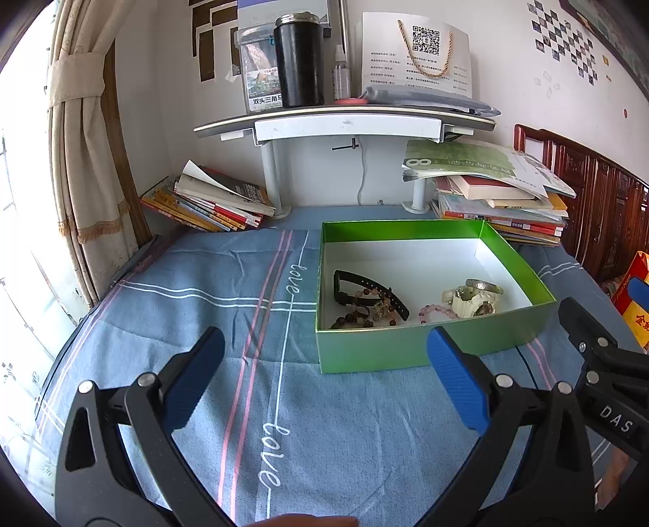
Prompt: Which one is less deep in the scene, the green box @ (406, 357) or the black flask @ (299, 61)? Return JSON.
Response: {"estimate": "green box"}

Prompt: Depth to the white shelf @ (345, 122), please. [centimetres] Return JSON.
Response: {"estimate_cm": 28.0}

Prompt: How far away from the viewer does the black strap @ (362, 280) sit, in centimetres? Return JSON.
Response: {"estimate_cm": 32.8}

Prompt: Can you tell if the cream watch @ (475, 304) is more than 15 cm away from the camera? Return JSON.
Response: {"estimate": true}

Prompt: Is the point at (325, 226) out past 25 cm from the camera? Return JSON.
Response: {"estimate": true}

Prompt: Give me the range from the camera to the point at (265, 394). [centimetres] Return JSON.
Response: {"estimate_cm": 22.4}

